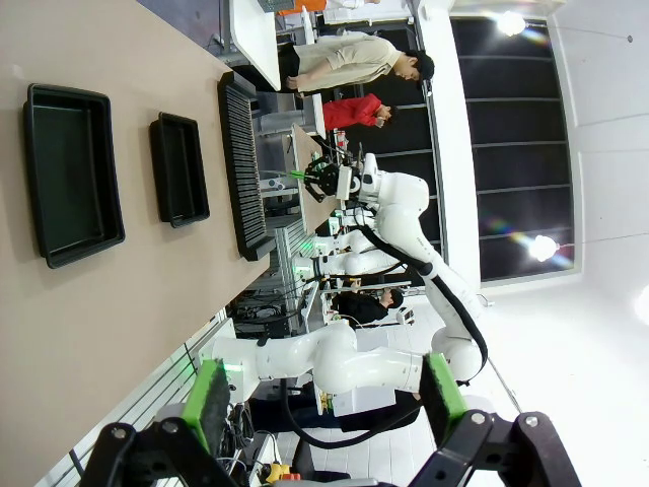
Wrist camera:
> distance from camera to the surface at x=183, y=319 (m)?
0.59
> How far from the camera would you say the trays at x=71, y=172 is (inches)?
14
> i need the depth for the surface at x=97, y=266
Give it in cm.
40
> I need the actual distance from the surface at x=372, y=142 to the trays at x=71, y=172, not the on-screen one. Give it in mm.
5118
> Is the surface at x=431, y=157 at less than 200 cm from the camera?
No.
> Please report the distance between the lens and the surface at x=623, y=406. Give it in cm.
232
